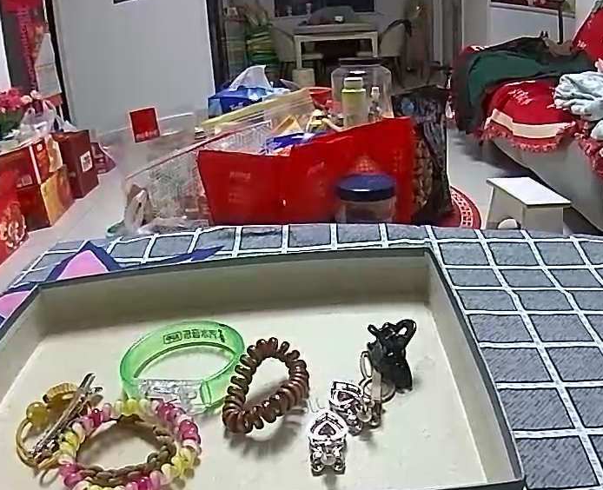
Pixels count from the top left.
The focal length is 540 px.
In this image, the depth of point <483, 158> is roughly 111.2 in.
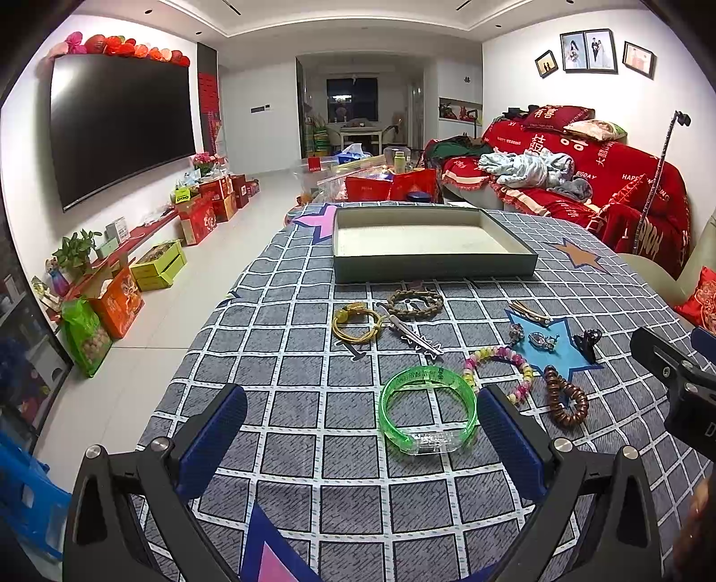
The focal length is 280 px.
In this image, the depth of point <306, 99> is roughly 176.0 in.
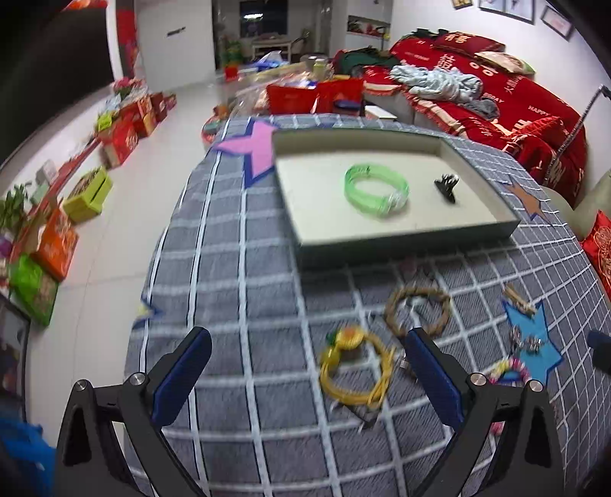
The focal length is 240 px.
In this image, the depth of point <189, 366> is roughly 3.2 in.
